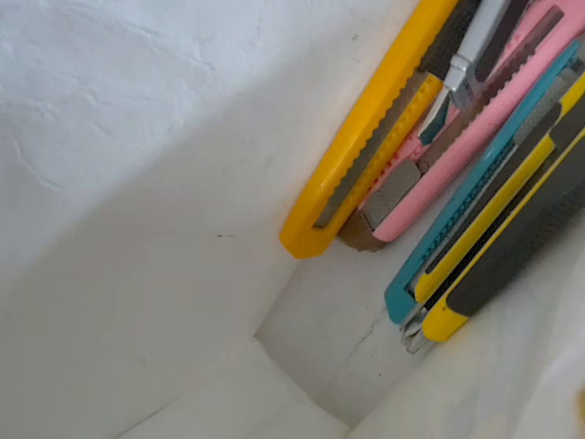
When you look at this picture and think about how far things are from the camera, which would you say is nearer, the yellow handle located at (x=376, y=105) or the spot at (x=104, y=67)? Reply in plain English. Checking the yellow handle located at (x=376, y=105) against the spot at (x=104, y=67), the one with less depth is the spot at (x=104, y=67).
How far from the spot at (x=495, y=280) is the spot at (x=22, y=156)? Report lengths in cm. Reply in plain English. The estimated distance from the spot at (x=495, y=280) to the spot at (x=22, y=156) is 16.6 centimetres.
What's the camera depth reading for the spot at (x=202, y=102)? Report lengths in cm. Reply in plain English. The spot at (x=202, y=102) is at a depth of 21.3 centimetres.
Pick the farther one: the spot at (x=354, y=252) or the spot at (x=22, y=156). Reply in plain English. For the spot at (x=354, y=252) versus the spot at (x=22, y=156), the deeper object is the spot at (x=354, y=252).
